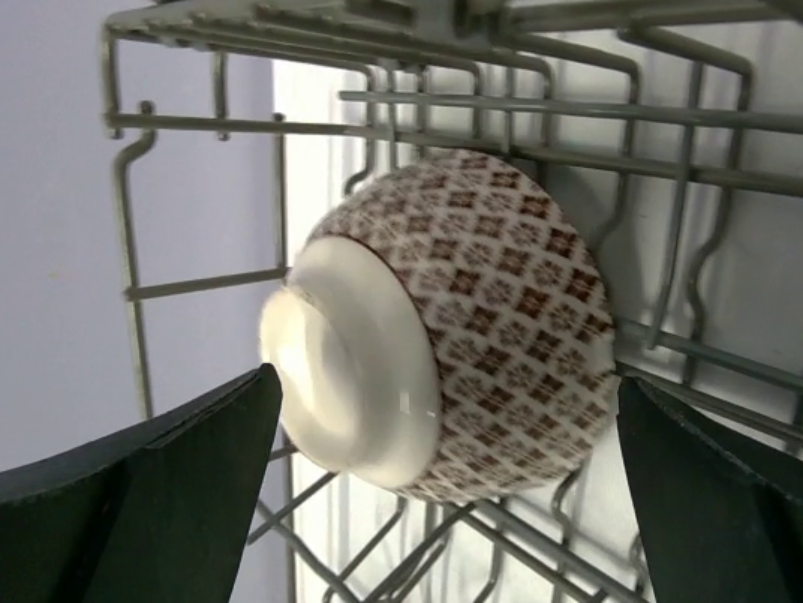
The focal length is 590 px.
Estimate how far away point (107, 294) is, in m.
0.267
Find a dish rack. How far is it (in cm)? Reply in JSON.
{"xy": [385, 14], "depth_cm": 9.5}
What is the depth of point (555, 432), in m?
0.156
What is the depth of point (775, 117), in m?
0.129
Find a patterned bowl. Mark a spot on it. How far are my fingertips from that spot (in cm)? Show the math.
Where the fingertips would meet: at (448, 388), depth ≈ 14.9 cm
Patterned bowl: at (438, 326), depth ≈ 14.3 cm
Ahead = object depth - fingertip depth = 14.3 - 14.9 = -0.6 cm
Right of the fingertips ≈ -0.2 cm
Down from the fingertips ≈ -1.6 cm
Distance = √(ahead² + right² + down²) = √((-0.6)² + (-0.2)² + (-1.6)²) = 1.7 cm
